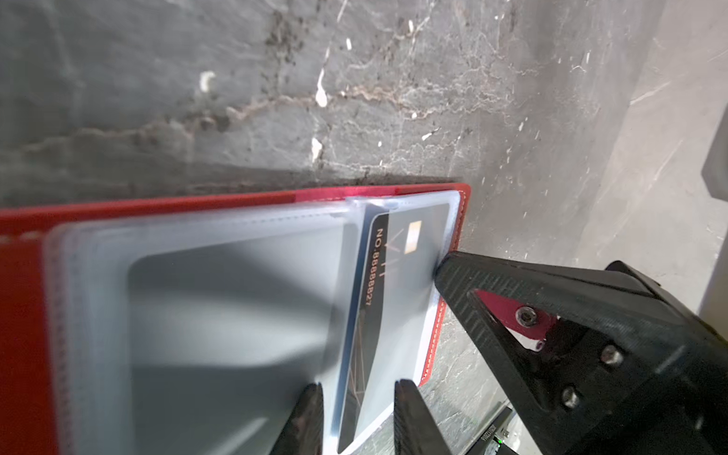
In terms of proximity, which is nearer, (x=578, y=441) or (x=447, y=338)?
(x=578, y=441)

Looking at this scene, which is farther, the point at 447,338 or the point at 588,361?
the point at 447,338

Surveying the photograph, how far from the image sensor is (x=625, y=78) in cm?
43.8

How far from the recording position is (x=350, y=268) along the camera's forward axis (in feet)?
0.31

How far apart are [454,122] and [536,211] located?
191 mm

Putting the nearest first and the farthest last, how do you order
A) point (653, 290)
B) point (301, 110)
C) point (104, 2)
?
point (104, 2), point (301, 110), point (653, 290)

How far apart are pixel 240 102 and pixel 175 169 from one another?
0.02 m

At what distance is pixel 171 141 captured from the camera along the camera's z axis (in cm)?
5.9

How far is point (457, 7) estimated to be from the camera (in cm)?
11.2

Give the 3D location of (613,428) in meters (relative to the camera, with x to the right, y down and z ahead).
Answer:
(0.088, 0.066, 0.113)

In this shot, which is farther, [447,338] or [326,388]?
[447,338]

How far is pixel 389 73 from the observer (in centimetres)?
9.7

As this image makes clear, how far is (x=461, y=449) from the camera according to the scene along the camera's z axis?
0.33 metres

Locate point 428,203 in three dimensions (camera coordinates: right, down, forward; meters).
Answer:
(0.024, -0.009, 0.119)

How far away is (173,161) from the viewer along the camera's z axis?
0.198 feet

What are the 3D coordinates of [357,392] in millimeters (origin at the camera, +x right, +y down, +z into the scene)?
(-2, 56, 115)

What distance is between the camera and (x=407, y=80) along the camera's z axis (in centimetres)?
10.4

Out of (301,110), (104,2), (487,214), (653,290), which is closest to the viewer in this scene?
(104,2)

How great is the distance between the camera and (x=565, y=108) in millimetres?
254

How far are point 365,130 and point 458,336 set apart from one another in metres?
0.17

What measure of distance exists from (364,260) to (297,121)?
1.65 inches

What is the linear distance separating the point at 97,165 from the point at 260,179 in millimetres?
30
